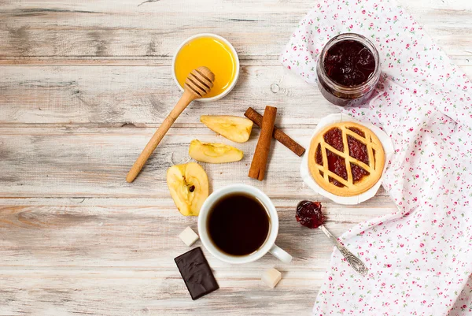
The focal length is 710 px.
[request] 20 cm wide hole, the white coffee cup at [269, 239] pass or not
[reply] Yes.
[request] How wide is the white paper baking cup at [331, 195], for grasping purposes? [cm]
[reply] Around 10.5 cm across.
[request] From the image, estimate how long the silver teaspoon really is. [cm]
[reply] Roughly 11.9 cm.
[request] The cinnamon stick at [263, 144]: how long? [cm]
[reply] I'd guess 9.0 cm.
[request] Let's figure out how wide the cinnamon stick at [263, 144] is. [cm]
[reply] Close to 1.6 cm.
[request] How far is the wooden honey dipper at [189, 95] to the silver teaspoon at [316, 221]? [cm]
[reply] Somewhere around 21.8 cm.
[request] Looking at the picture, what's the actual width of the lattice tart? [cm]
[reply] roughly 9.1 cm
